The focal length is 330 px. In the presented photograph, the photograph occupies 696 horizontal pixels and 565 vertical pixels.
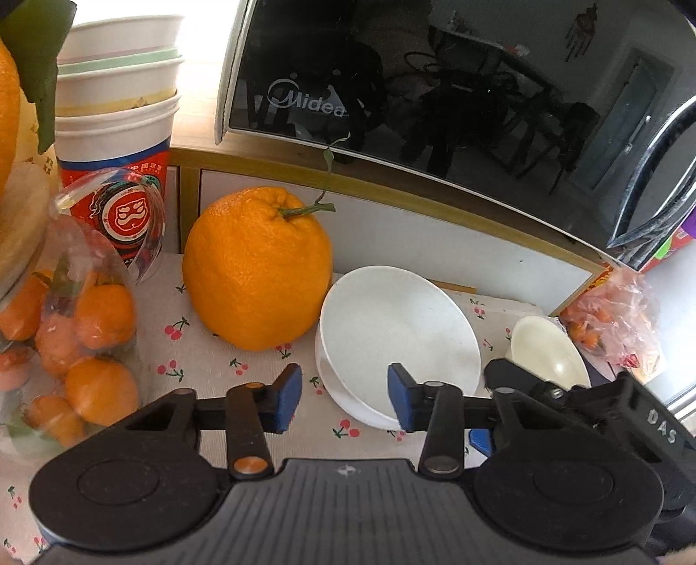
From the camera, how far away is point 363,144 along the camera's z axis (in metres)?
0.179

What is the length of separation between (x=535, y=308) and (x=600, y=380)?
0.295m

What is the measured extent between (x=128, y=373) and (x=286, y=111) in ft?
0.548

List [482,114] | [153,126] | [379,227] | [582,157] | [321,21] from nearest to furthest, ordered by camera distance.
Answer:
[321,21] < [153,126] < [482,114] < [582,157] < [379,227]

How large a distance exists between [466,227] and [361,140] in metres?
0.157

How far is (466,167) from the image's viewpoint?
0.648 ft

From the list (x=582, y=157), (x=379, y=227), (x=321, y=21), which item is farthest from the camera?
(x=379, y=227)

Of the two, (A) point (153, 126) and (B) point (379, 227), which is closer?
(A) point (153, 126)

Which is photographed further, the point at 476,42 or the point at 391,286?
the point at 391,286

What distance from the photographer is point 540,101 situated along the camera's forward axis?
6.18 inches

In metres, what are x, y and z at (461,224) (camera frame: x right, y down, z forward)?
(0.108, -0.066, 0.284)

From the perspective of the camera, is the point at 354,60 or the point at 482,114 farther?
the point at 482,114

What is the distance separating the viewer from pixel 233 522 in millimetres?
41

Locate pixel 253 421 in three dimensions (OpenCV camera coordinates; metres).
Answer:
(-0.024, 0.033, 0.078)

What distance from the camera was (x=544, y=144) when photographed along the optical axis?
183 mm

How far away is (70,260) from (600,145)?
34.6 cm

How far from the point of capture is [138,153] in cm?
14.2

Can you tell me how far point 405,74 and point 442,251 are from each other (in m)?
0.195

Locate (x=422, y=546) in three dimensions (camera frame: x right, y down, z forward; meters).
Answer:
(0.012, 0.038, 0.037)

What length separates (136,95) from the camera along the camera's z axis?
120 mm

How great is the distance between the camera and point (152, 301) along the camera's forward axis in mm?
197

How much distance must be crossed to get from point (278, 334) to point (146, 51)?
0.185m

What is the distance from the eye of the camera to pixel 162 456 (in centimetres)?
5.6
